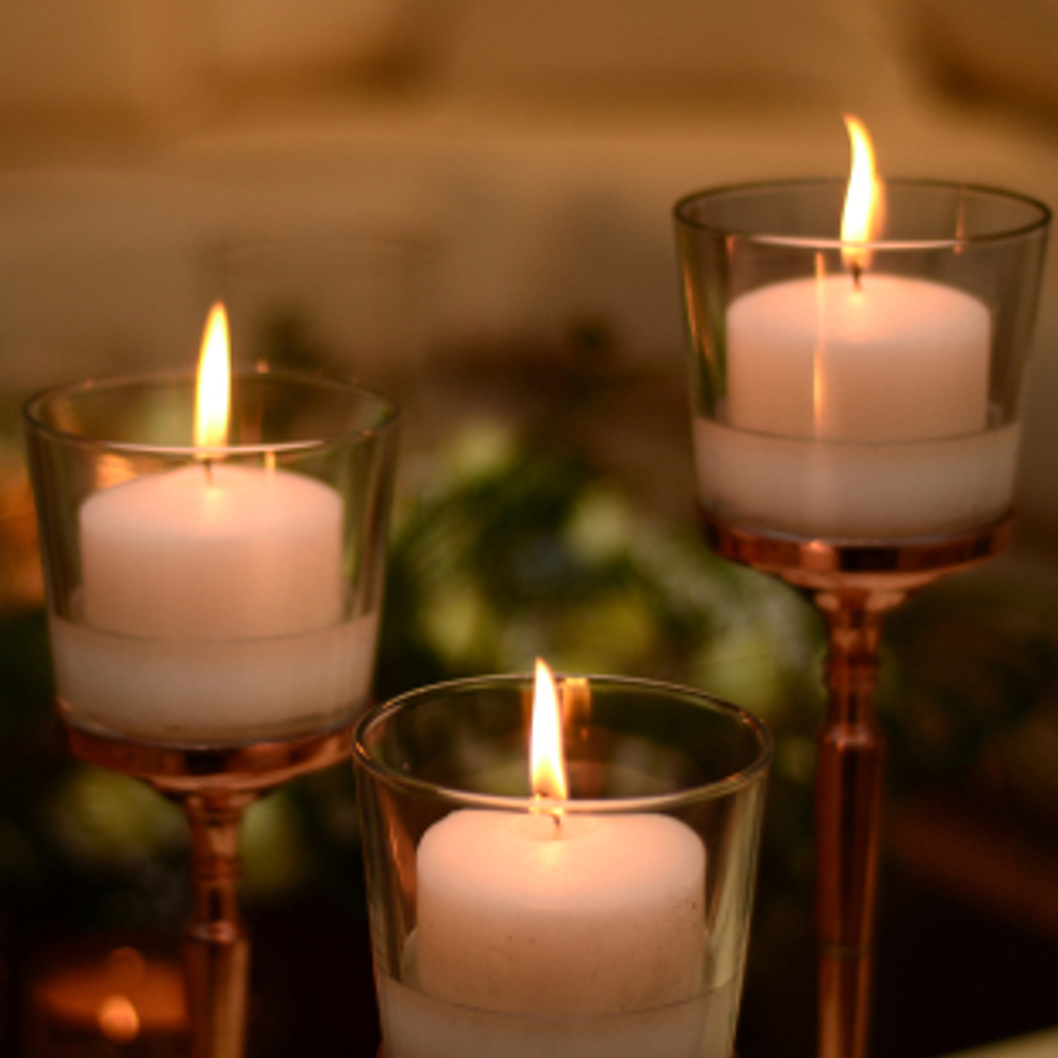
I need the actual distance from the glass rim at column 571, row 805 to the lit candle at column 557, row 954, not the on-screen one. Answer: 3.4 cm
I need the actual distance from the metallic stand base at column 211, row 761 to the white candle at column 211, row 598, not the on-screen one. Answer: 3.1 cm
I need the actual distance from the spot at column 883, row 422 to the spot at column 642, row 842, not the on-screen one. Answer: 11.5 cm
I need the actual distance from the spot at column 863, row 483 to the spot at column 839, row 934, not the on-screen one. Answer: 10.2 cm
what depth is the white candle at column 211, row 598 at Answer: 59.6 cm
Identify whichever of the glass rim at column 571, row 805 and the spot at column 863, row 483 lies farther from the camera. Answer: The spot at column 863, row 483
